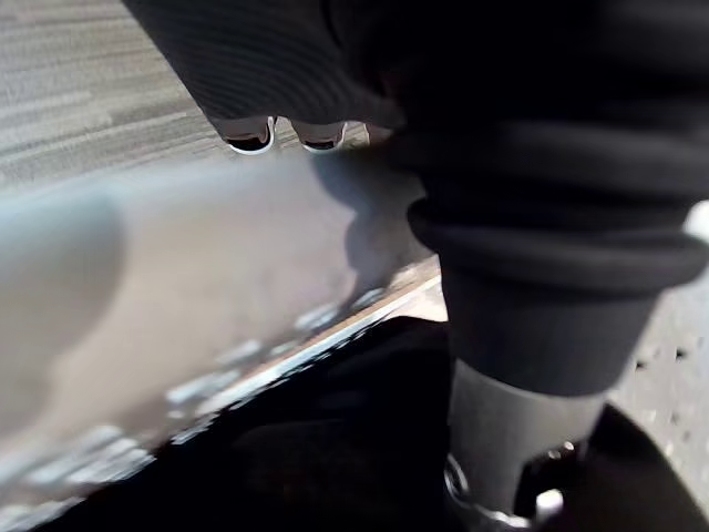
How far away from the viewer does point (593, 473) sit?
87 mm

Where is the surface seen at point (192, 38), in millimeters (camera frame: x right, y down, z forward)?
(-33, -45, 63)

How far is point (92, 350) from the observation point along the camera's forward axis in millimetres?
125

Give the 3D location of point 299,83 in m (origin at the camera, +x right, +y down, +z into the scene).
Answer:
(-0.014, -0.041, 0.071)

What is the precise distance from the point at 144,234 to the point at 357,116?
9.8cm

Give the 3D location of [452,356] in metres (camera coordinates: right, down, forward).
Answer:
(0.018, 0.016, 0.066)

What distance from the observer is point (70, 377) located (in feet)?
0.402

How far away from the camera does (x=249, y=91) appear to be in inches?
3.07

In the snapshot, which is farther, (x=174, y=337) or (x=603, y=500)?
(x=174, y=337)

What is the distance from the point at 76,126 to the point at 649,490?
81.9 cm

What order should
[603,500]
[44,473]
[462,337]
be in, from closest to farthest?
[462,337] → [603,500] → [44,473]

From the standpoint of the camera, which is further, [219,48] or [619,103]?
[219,48]

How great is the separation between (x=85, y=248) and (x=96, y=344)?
0.033 m

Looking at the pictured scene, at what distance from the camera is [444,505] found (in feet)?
0.252

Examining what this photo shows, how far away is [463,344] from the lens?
2.41 inches

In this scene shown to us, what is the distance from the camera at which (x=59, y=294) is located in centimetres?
9.9

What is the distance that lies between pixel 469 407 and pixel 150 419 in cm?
15.7

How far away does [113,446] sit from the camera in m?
0.151

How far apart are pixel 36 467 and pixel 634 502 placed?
0.193m

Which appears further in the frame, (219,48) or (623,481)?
(623,481)

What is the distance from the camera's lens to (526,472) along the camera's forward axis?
0.063m

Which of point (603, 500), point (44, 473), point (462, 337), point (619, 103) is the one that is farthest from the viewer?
point (44, 473)

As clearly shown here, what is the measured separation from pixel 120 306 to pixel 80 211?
73 mm
